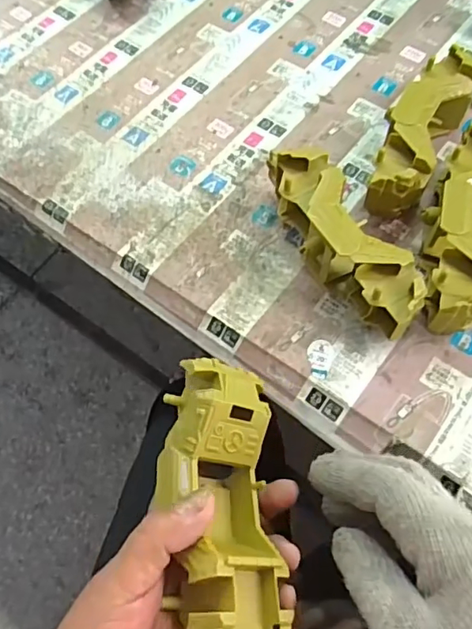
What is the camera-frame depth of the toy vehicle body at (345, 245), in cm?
41.1
